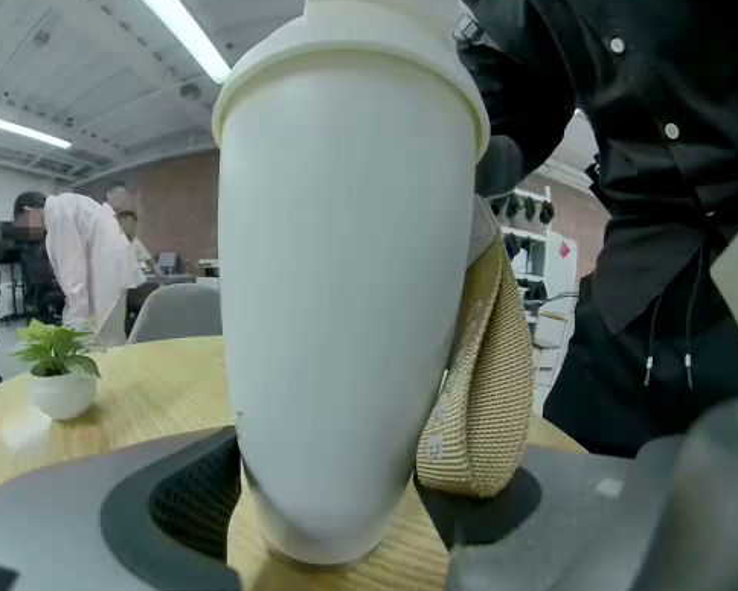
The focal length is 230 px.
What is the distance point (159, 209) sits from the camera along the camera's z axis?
2.52m

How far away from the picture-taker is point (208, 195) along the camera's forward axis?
2.59 metres

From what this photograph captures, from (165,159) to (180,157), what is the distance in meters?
0.33

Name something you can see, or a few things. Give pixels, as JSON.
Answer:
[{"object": "beige woven strap", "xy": [484, 392]}]

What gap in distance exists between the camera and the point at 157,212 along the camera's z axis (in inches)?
99.41

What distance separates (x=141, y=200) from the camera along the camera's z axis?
247.7 centimetres

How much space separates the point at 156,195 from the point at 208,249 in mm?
1392

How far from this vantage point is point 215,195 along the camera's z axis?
2602mm

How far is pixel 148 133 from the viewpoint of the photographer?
2.16 metres

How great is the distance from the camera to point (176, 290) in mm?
576

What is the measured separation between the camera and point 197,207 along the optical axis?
2589mm

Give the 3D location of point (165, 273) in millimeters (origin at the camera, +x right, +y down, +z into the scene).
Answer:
(-2573, -326, 2264)

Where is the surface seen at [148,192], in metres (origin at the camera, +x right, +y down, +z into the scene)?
(-3.359, -1.713, 2.481)
